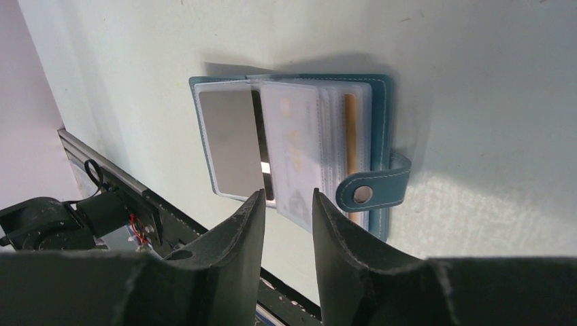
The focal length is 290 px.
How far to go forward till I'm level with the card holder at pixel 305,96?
The card holder at pixel 305,96: 4.5 cm.
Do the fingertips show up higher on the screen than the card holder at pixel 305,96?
No.
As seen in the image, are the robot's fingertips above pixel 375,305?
Yes.
